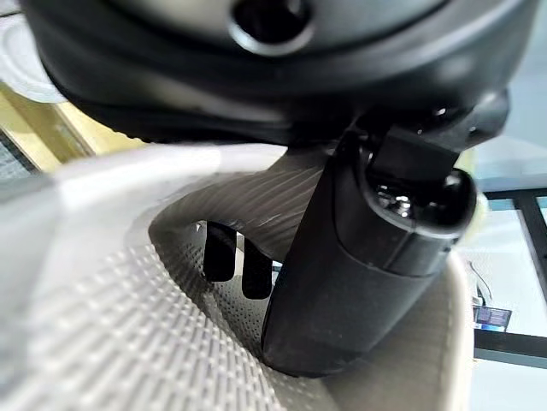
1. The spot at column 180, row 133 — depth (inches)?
2.5
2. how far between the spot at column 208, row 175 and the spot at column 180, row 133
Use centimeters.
1.2
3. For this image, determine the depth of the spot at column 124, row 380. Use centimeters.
5.3
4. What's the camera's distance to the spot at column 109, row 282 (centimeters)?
6.1
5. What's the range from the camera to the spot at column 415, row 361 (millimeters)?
77
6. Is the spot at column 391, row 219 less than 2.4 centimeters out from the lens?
nope
